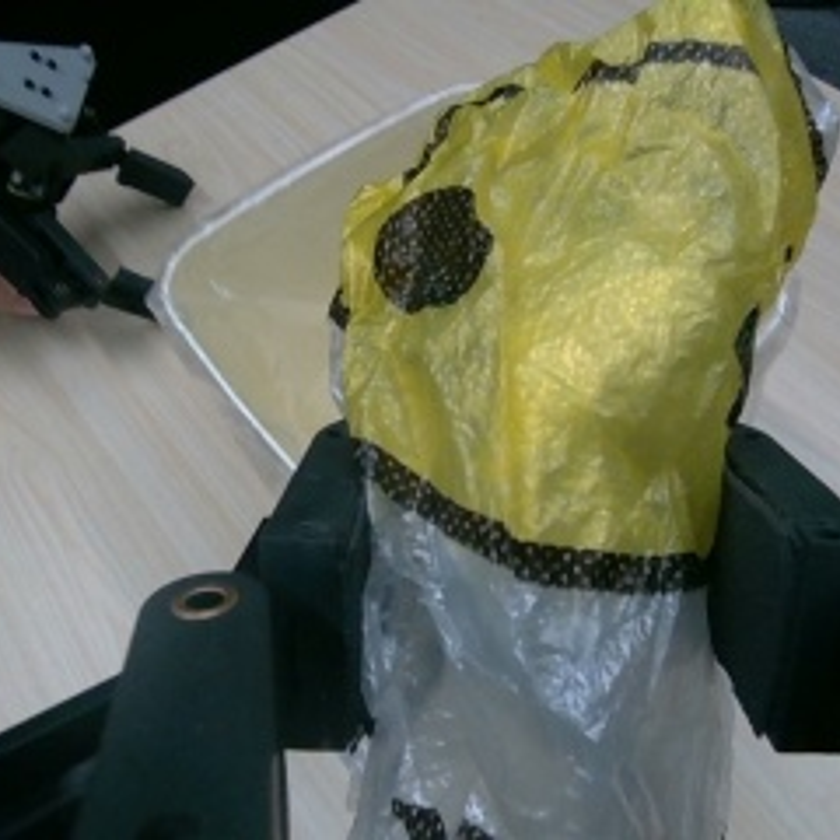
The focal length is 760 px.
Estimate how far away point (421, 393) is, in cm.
8.3
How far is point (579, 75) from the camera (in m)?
0.085
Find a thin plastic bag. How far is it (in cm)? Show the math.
Position in the image: (568, 253)
Edge pixels: (333, 384), (721, 445)
Apparent span = sqrt((721 - 333)^2 + (445 - 384)^2) = 393 px
Real span ≈ 4.3 cm
Depth = focal length * real span / apparent span = 760 * 4.3 / 393 = 8.3 cm
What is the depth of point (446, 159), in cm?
8.7
